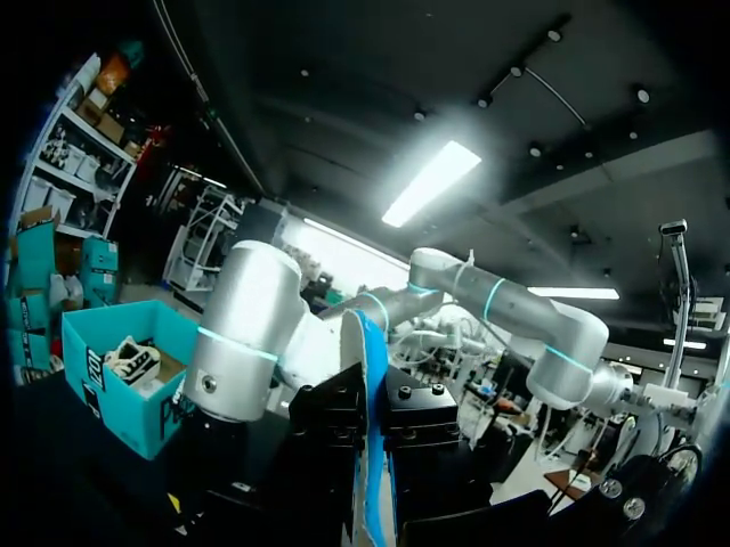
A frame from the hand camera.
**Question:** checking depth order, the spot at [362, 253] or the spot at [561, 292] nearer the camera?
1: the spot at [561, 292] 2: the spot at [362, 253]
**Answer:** 1

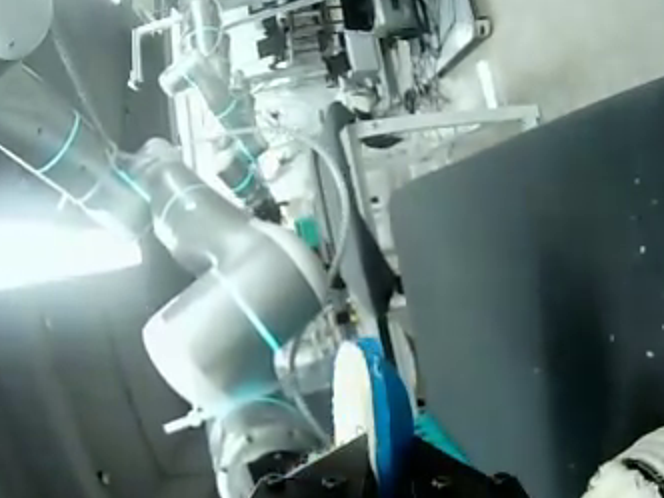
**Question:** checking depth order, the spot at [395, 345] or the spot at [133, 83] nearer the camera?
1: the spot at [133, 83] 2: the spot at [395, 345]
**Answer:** 2

